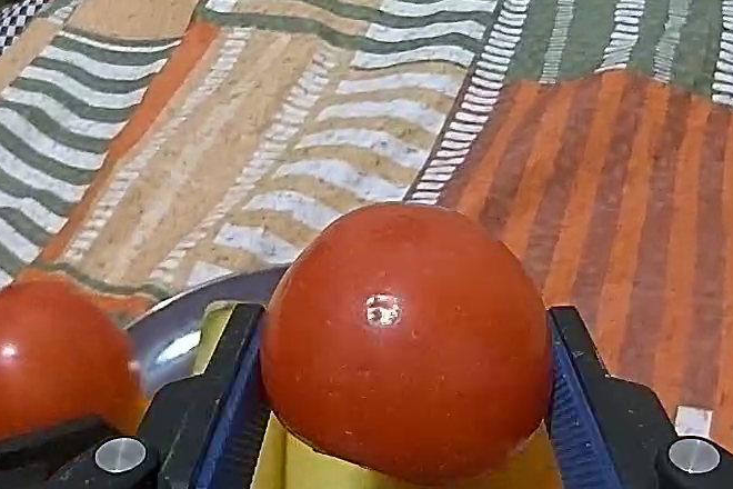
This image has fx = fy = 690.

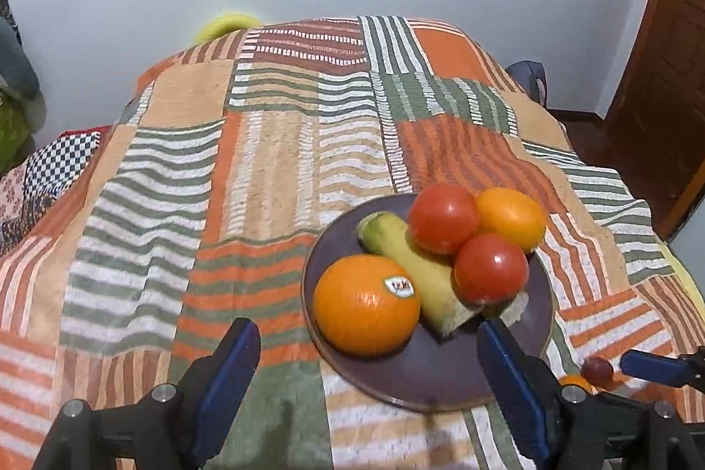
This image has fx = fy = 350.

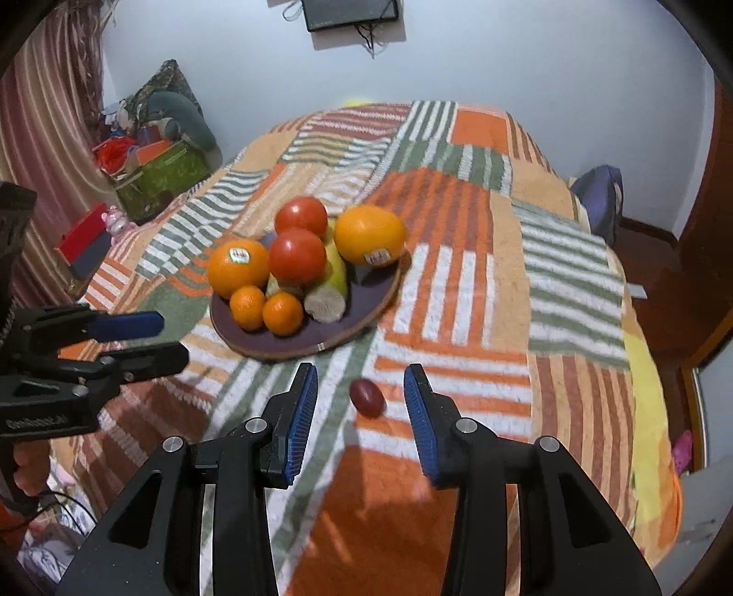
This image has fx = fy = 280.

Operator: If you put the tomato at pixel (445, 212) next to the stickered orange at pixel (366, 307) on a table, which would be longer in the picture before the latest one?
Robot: The stickered orange
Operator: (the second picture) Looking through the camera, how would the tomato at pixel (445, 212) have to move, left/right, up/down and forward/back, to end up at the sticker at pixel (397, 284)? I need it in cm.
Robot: Left by 3.2 cm, down by 4.3 cm and back by 1.6 cm
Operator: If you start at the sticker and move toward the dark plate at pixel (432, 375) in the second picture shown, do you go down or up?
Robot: Down
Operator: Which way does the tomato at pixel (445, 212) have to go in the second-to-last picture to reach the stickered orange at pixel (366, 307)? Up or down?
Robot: Down
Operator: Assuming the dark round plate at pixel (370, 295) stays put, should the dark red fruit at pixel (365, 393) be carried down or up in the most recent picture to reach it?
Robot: Up
